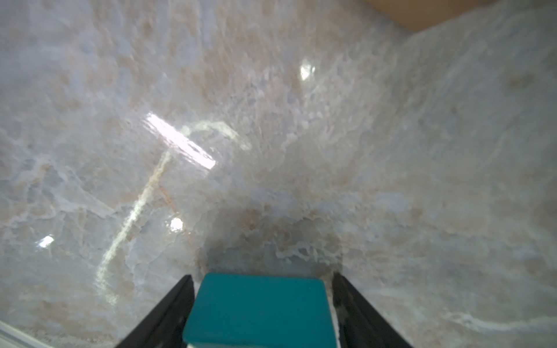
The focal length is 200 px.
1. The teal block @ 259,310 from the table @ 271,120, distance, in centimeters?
7.1 centimetres
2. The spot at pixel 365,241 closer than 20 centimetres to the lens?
yes
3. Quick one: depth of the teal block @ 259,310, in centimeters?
7.9 centimetres
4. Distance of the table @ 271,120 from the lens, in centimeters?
7.4 centimetres
